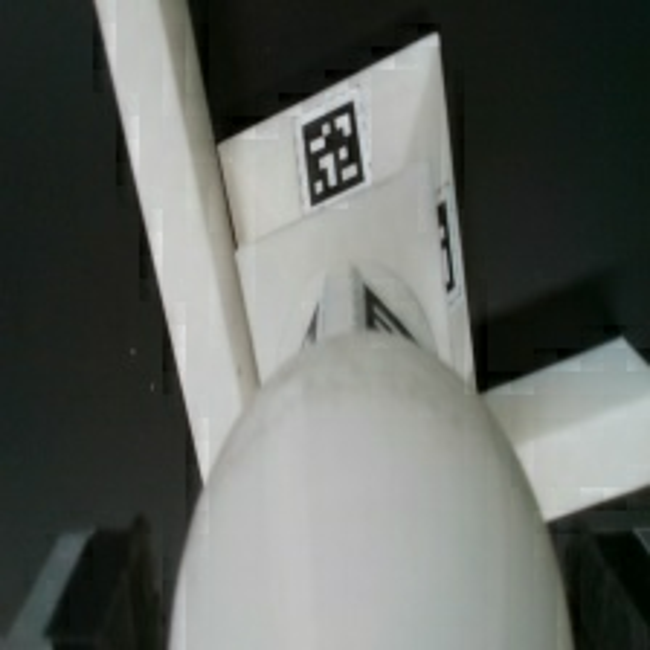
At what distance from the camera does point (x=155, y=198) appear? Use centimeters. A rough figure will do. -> Approximately 16 cm.
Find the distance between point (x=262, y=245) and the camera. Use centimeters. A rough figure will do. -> Approximately 13 cm.
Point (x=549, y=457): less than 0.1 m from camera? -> No.
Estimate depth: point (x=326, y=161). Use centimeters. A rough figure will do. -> Approximately 17 cm.
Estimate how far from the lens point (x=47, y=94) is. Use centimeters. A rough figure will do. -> Approximately 18 cm.
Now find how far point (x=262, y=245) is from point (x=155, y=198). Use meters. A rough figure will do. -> Approximately 0.05 m.
